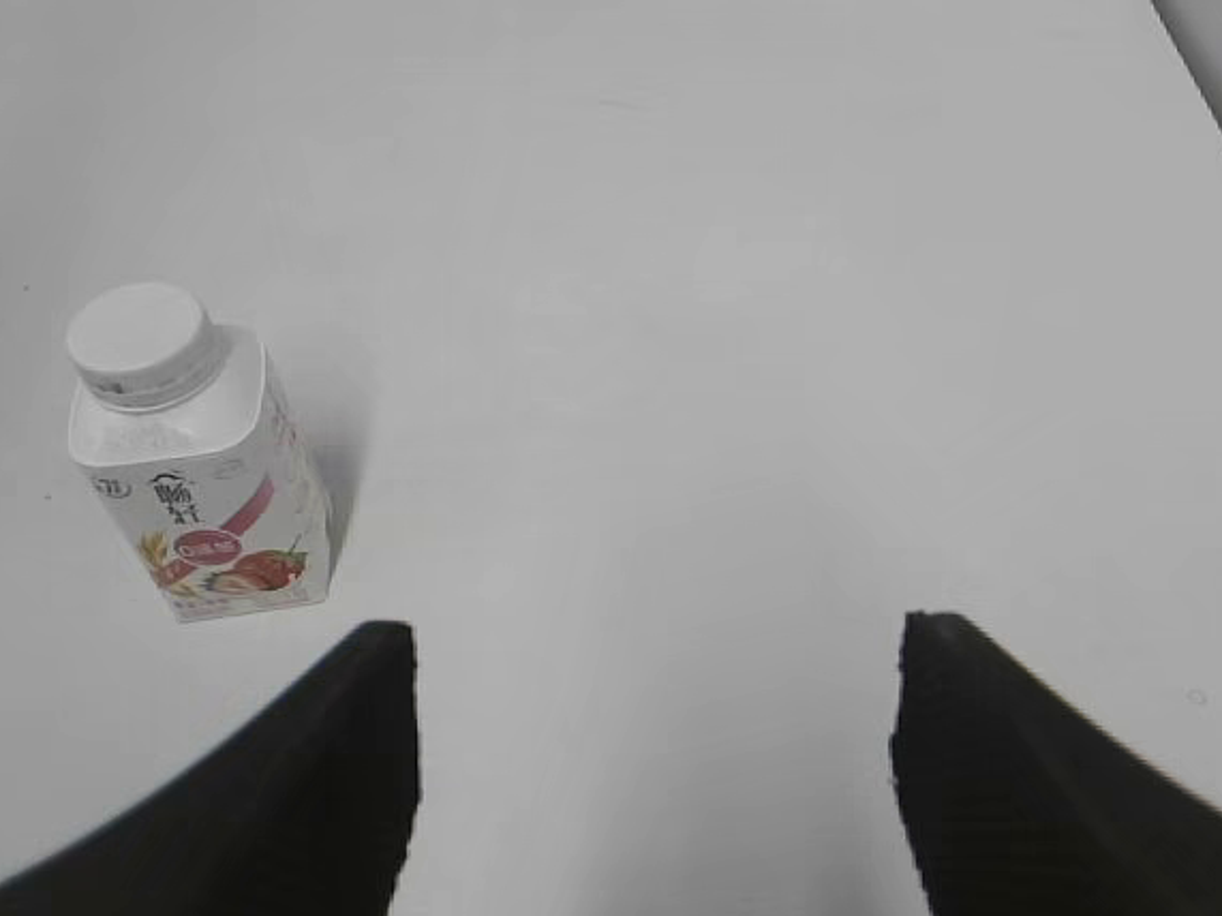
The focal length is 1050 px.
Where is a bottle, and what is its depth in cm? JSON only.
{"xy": [204, 482], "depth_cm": 31.8}
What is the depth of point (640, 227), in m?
0.516
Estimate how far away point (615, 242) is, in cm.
51.0
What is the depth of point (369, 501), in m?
0.418
